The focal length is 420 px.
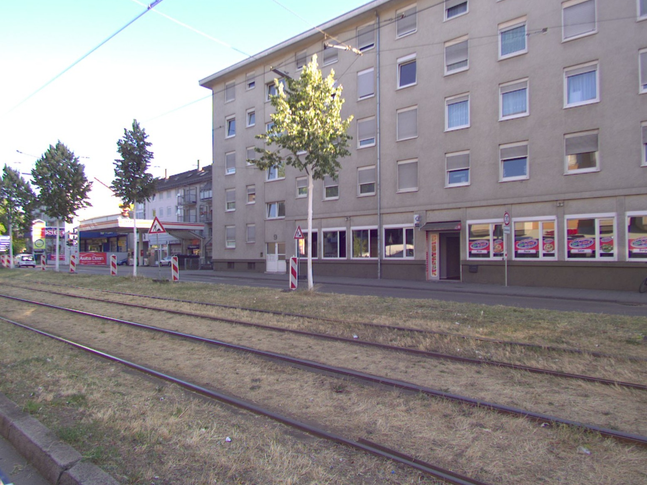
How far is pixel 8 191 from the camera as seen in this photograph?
30109mm

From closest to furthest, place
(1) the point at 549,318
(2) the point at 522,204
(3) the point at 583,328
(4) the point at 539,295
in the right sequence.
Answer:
(3) the point at 583,328, (1) the point at 549,318, (4) the point at 539,295, (2) the point at 522,204

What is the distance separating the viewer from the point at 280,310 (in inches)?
396

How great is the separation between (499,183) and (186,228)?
4069 cm

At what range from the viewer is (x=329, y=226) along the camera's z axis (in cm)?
2505

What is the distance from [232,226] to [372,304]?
2176cm

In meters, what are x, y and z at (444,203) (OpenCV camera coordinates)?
(5.89, -1.87, 20.75)

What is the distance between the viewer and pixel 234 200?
30324 millimetres

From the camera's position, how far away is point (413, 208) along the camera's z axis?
21.7 metres

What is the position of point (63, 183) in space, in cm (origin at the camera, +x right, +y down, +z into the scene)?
(-1651, -364, 2541)

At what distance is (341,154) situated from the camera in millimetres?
12089

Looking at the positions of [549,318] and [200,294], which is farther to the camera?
[200,294]

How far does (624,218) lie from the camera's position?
16.6 meters

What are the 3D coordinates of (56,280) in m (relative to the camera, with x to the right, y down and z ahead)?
(-14.34, 1.99, 21.52)

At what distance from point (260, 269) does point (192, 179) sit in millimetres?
38495

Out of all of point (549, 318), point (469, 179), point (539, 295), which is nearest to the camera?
point (549, 318)

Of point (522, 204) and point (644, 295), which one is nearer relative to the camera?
point (644, 295)

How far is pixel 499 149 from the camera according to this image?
19.3 m

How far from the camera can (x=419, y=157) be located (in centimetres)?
2163

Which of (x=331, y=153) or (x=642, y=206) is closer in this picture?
(x=331, y=153)

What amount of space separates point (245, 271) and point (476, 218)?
16.3 metres

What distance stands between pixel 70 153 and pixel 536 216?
26869 millimetres

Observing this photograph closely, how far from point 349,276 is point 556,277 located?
1033 centimetres
